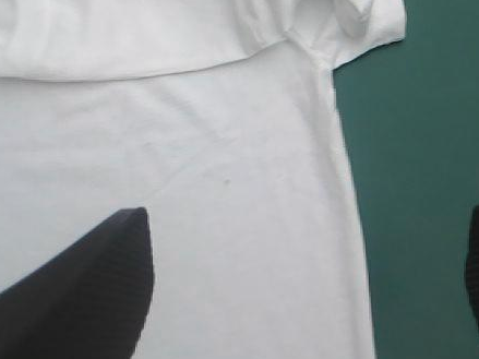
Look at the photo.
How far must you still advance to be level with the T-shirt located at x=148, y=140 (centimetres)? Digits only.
24.9
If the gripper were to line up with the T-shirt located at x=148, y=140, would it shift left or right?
left
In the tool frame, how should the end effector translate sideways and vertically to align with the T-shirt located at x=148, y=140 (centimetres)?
left: 11.0, then down: 8.8
